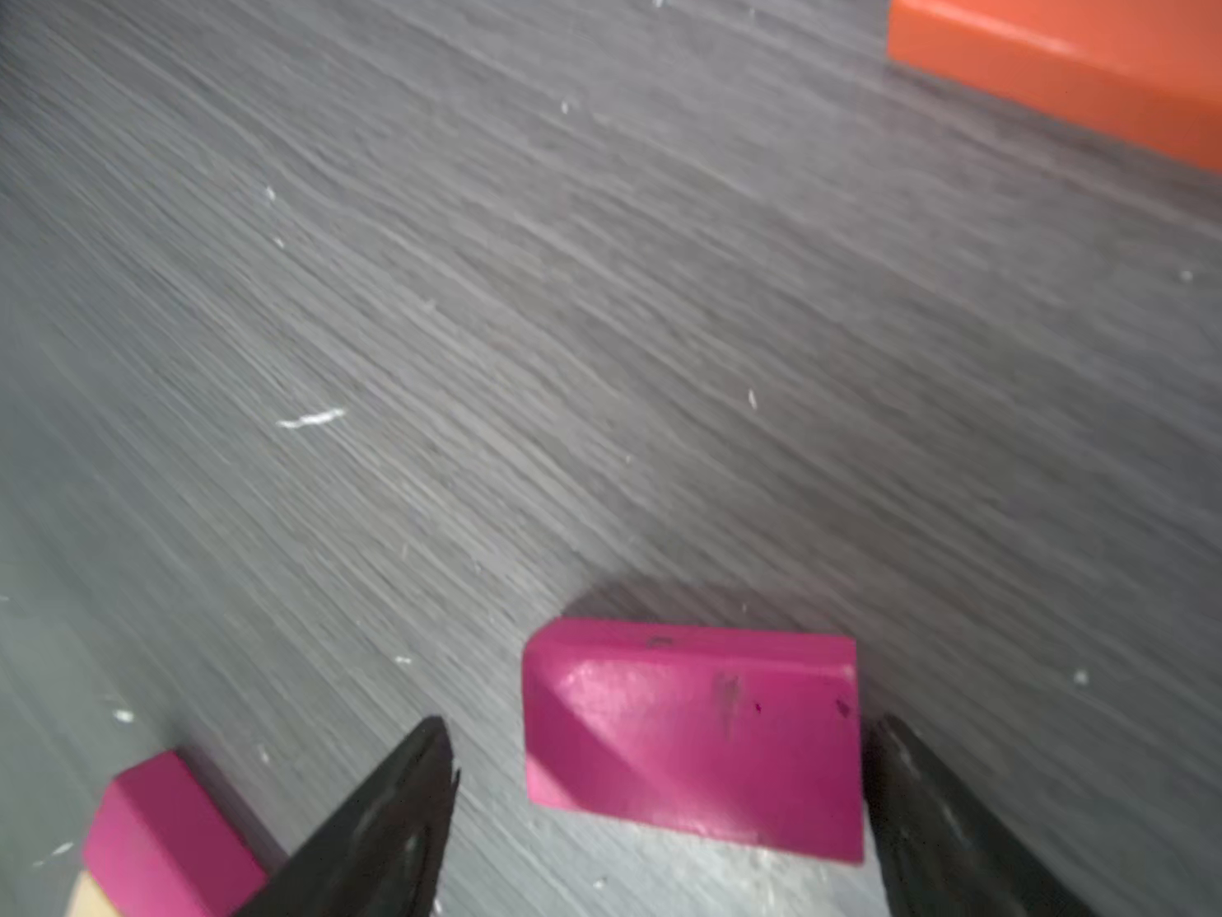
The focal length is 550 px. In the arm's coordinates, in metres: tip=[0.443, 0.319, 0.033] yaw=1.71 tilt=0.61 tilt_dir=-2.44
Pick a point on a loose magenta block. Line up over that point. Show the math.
Loose magenta block: at (692, 732)
Going straight down, the gripper lands at: (674, 742)
Gap right in the picture ≈ 0.007 m
Gap up in the picture ≈ 0.007 m
Picture right, in the arm's axes = (cos(yaw), sin(yaw)) = (cos(1.71), sin(1.71)) = (-0.139, 0.990)
Picture up, in the arm's axes = (-sin(yaw), cos(yaw)) = (-0.990, -0.139)
Move = gap right × picture right + gap up × picture up = 0.007 × (-0.139, 0.990) + 0.007 × (-0.990, -0.139) = (-0.008, 0.006) m
Target = tip + move = (0.443, 0.319) + (-0.008, 0.006) = (0.435, 0.325) m
Length of the move = √((-0.008)² + 0.006²) = 0.010 m
Lined up already (within 0.02 m)? 0.010 < 0.02, so yes
